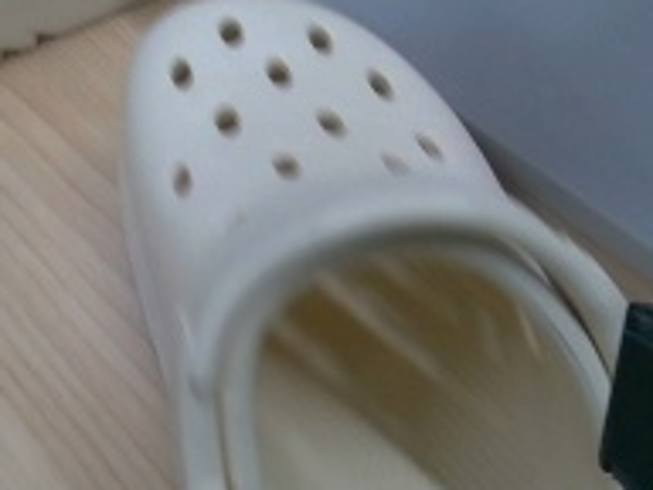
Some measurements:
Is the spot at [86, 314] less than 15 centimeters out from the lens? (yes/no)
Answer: No
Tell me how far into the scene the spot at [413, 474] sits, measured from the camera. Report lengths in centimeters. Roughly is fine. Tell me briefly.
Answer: In camera coordinates, the spot at [413, 474] has a depth of 19 centimeters.
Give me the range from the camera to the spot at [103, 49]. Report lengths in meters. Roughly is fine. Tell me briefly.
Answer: The spot at [103, 49] lies at roughly 0.29 meters from the camera.
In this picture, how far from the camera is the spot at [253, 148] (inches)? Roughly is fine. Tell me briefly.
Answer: In this image, the depth of the spot at [253, 148] is roughly 7 inches.
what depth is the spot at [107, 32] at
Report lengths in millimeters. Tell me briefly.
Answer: The camera is separated from the spot at [107, 32] by 298 millimeters.
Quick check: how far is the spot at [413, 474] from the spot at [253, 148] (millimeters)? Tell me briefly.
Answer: Between the spot at [413, 474] and the spot at [253, 148], the distance is 93 millimeters.
